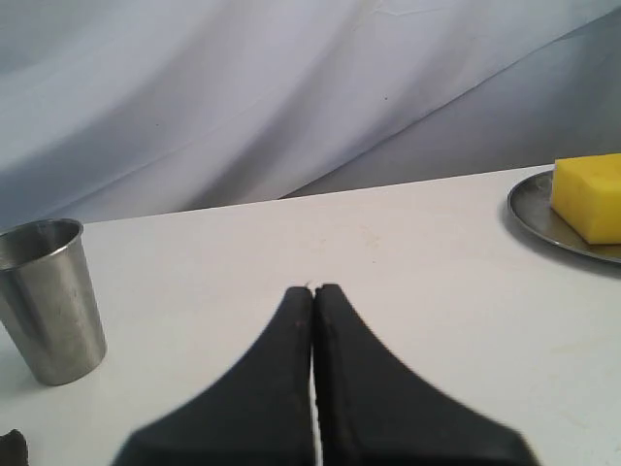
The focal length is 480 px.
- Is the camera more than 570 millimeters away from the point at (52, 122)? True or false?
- True.
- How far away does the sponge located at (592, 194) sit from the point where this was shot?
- Approximately 470 millimeters.
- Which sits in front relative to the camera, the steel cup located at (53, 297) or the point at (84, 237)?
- The steel cup located at (53, 297).
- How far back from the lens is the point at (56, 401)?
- Approximately 390 millimeters.
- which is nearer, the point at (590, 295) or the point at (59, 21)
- The point at (590, 295).
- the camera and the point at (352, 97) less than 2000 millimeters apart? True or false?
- True.
